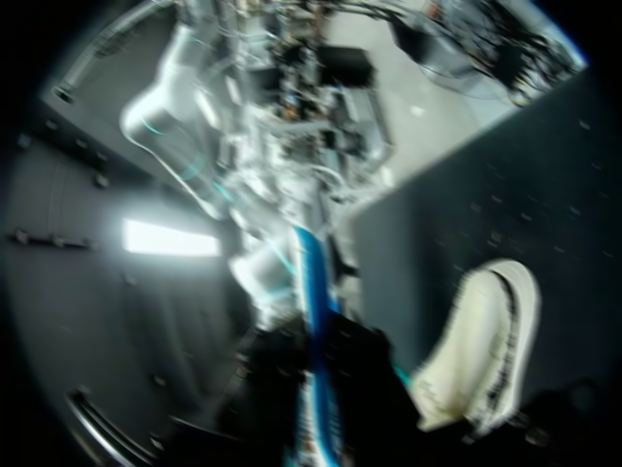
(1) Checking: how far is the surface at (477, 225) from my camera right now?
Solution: About 0.17 meters
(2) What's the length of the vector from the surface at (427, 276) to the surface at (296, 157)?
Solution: About 3.80 meters
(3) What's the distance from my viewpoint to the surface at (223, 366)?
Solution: About 3.65 meters
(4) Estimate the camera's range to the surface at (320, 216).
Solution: About 1.47 meters
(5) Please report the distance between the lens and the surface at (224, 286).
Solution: About 4.75 meters
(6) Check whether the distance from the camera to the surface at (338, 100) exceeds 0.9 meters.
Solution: Yes
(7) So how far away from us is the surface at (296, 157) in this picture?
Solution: About 3.68 meters
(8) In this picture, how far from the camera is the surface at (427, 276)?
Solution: About 0.28 meters
